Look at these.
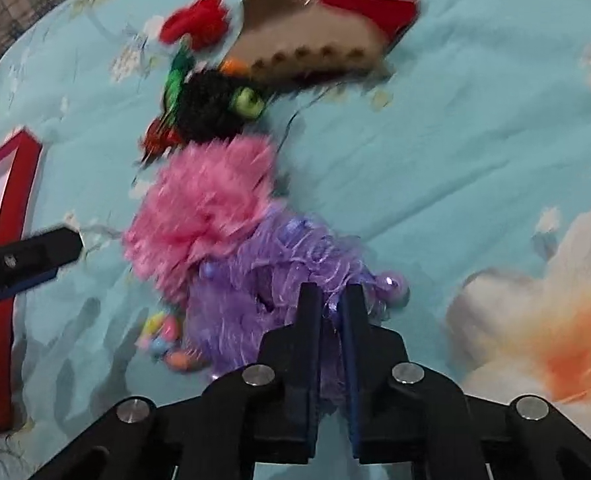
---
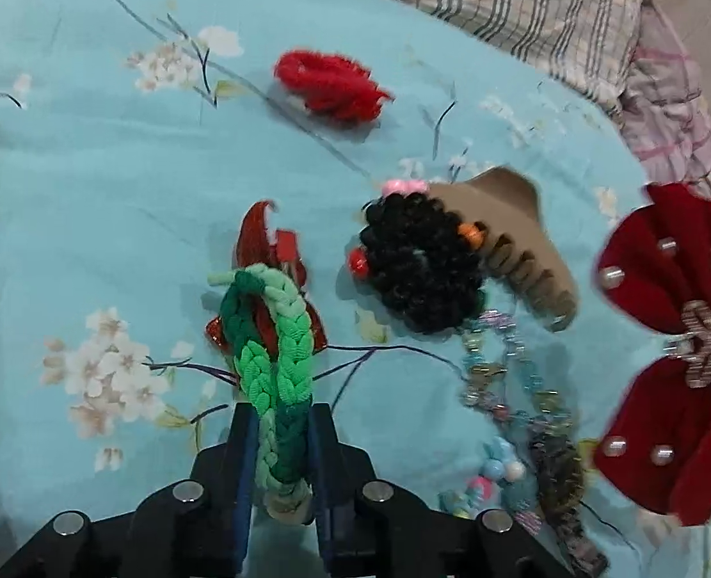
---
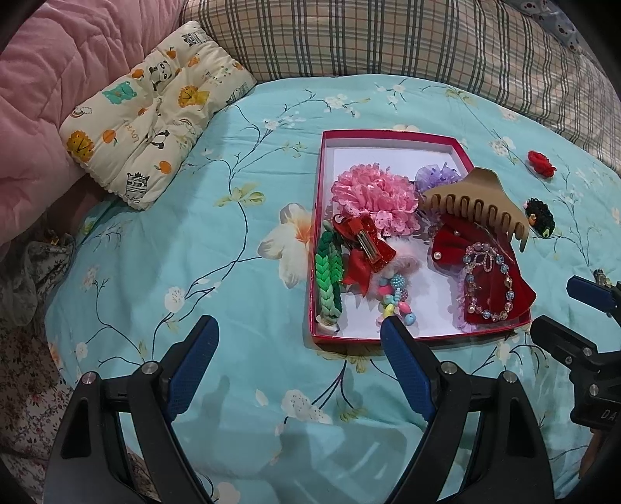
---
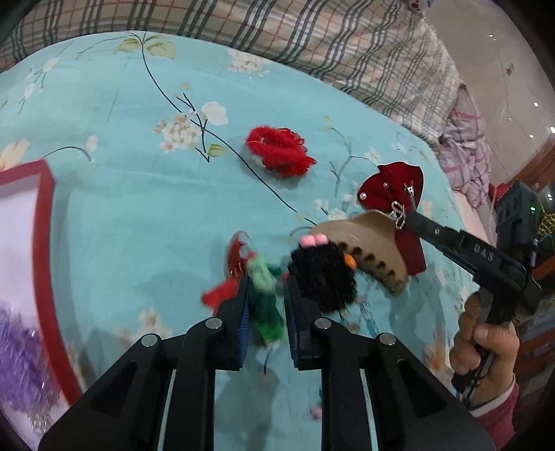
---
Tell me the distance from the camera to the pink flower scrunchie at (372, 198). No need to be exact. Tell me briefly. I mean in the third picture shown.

Approximately 0.21 metres.

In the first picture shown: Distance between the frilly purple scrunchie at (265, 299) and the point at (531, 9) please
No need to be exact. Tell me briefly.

Somewhere around 0.19 metres.

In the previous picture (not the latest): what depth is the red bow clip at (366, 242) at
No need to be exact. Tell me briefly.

0.19 metres, roughly.

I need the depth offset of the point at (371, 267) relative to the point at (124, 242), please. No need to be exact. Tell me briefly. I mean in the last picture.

The point at (371, 267) is 0.05 metres farther back.

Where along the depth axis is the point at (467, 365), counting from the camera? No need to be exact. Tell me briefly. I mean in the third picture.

Around 0.15 metres.

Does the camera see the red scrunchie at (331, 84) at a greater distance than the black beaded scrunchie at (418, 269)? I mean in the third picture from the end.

yep

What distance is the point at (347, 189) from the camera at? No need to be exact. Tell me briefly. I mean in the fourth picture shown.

I'd estimate 0.23 metres.

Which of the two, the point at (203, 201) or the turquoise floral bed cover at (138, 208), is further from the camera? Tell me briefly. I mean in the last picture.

Farther: the point at (203, 201)

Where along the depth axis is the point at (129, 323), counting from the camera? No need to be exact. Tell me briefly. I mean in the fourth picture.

Close to 0.11 metres.

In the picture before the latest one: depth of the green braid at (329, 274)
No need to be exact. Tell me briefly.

Looks like 0.20 metres.

